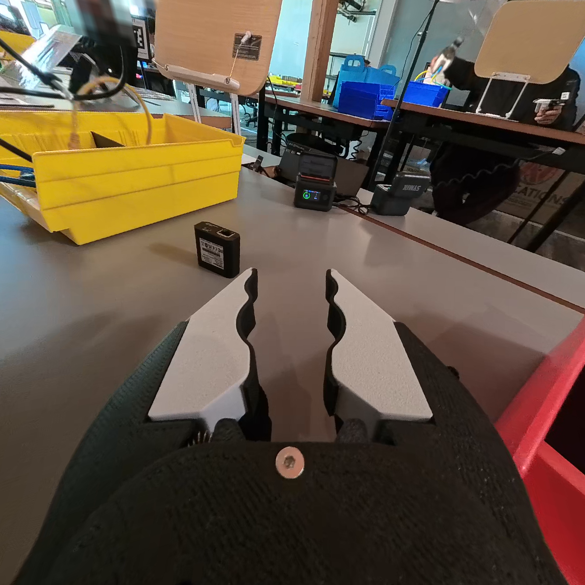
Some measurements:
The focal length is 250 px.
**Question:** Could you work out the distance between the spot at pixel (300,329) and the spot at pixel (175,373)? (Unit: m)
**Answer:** approximately 0.179m

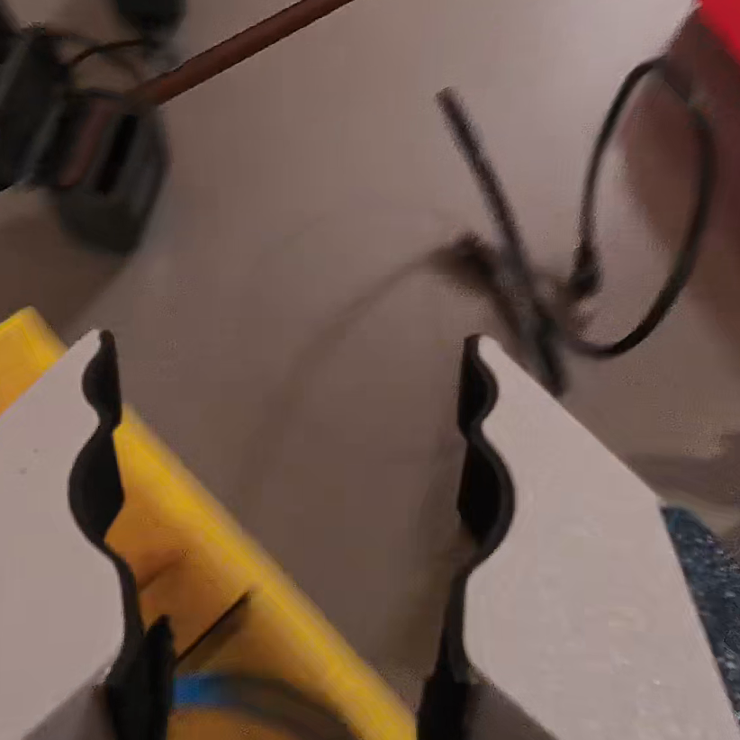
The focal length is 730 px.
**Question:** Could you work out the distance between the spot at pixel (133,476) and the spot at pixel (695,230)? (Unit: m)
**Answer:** approximately 0.337m

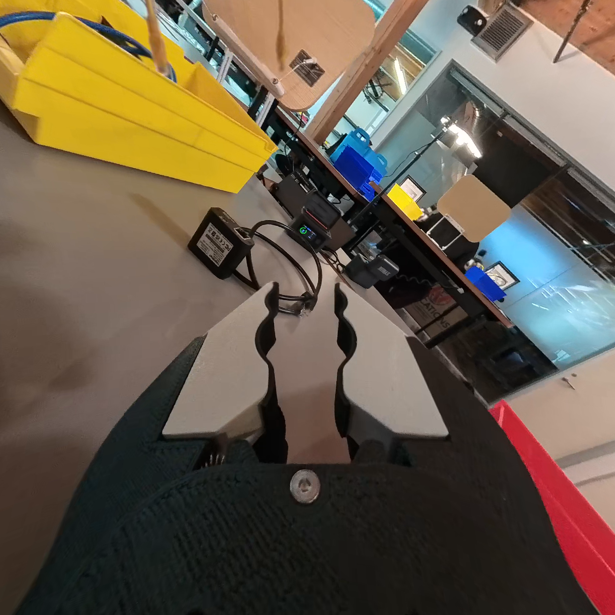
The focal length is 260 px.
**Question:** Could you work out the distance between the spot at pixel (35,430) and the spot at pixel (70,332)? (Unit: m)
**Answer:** approximately 0.055m

